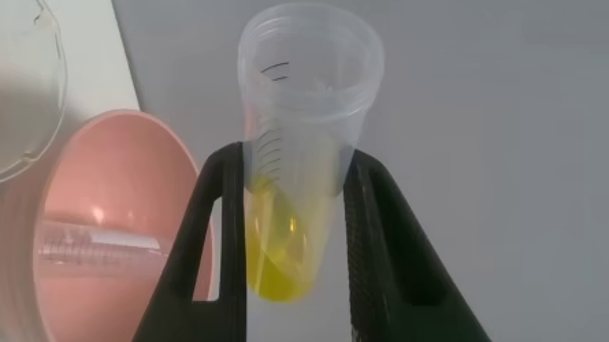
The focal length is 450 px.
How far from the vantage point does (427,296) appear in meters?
0.085

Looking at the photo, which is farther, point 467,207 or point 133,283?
point 467,207

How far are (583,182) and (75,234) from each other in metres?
0.310

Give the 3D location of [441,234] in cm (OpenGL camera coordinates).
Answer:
(9.8, -4.6, -33.4)

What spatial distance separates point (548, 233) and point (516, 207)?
0.090 ft

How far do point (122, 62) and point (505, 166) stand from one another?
0.293 m

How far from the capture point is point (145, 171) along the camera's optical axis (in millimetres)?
280

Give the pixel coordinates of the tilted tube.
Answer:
[309,62]

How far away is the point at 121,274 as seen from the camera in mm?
261

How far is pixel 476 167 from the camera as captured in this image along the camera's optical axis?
314 mm

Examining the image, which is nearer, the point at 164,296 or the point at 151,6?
the point at 164,296

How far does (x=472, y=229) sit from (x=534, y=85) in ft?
0.339

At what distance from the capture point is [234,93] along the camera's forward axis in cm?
33.8

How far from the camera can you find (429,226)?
1.098 feet

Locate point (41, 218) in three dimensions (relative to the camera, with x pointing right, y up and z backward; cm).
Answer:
(-10.6, -1.9, -16.8)

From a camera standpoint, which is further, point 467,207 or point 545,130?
point 467,207

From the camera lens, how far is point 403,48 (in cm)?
30.2

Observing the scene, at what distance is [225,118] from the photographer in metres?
0.346
